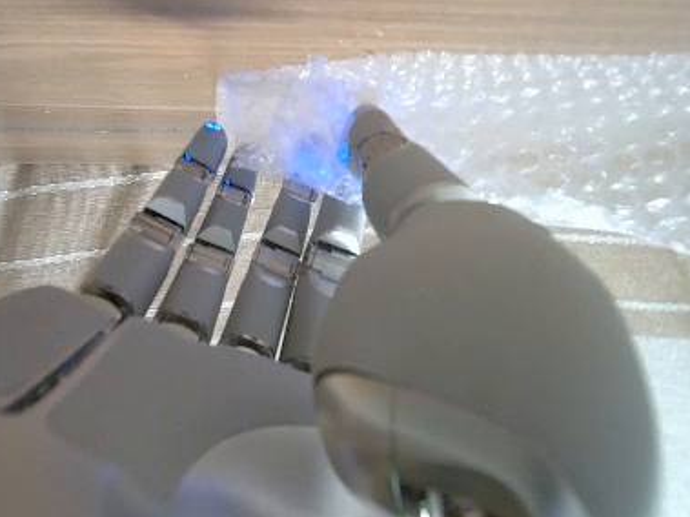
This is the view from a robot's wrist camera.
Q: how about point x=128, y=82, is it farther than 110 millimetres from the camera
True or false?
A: true
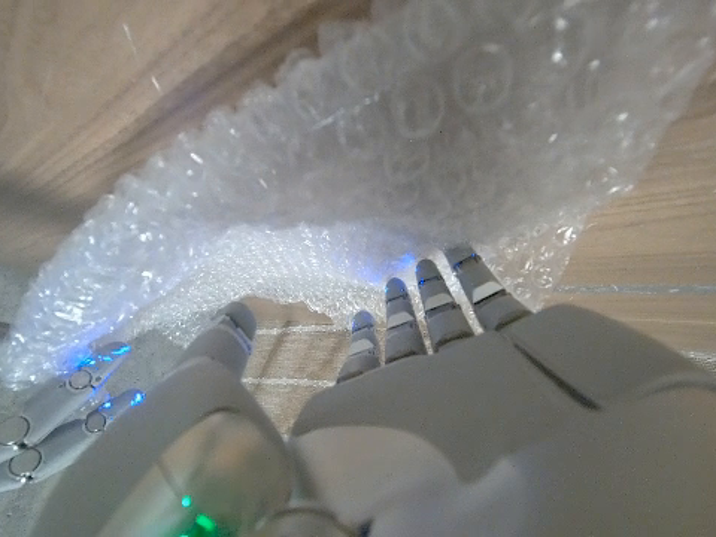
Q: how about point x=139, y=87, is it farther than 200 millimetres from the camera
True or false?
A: false
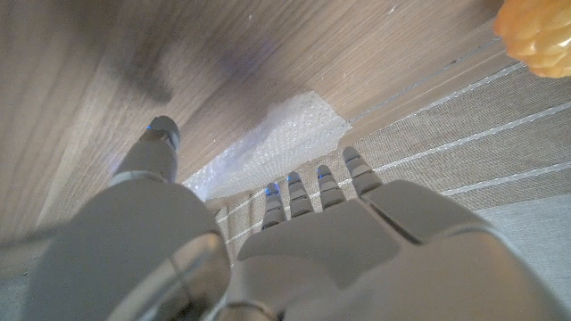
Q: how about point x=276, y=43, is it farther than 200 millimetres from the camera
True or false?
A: false
